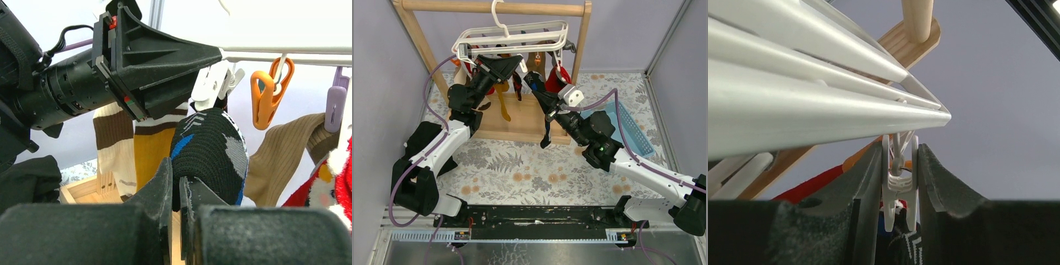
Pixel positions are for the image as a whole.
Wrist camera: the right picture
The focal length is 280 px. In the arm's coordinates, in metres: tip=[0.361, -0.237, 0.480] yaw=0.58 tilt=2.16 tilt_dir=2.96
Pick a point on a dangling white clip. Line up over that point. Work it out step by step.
Dangling white clip: at (899, 180)
Where the gripper would land: (899, 147)
Error right in the image: about 0.012 m
Error up in the image: about -0.009 m
Image right, in the arm's axes = (cos(yaw), sin(yaw)) = (cos(0.58), sin(0.58)) = (0.836, 0.548)
Image up, in the arm's axes = (-sin(yaw), cos(yaw)) = (-0.548, 0.836)
Move = error right * image right + error up * image up = 0.012 * (0.836, 0.548) + (-0.009) * (-0.548, 0.836) = (0.015, -0.001) m
Target = tip + move = (0.361, -0.237) + (0.015, -0.001) = (0.376, -0.238) m
Length of the move = sqrt(0.015^2 + (-0.001)^2) = 0.015 m
Lined up before the move (within 0.02 m)? 0.015 < 0.02, so yes
